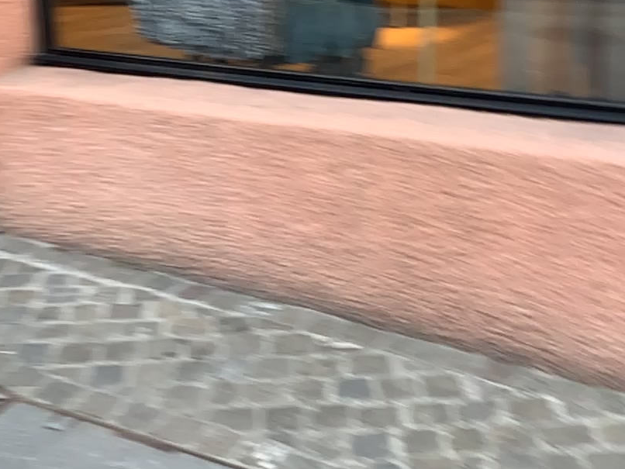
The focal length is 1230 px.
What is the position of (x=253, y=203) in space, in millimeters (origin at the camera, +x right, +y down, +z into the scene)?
(-149, -78, 3092)

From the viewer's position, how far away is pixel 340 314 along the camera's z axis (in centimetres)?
305

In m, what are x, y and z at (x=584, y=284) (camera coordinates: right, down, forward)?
(0.60, 0.11, 2.71)

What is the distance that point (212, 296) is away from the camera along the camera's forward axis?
3161 mm

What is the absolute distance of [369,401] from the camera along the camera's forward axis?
268 centimetres

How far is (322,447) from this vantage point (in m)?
2.52

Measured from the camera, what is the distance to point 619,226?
104 inches

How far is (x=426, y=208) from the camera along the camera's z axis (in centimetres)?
285

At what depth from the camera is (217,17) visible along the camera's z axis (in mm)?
3555

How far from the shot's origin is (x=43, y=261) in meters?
3.37

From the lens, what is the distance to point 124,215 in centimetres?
331
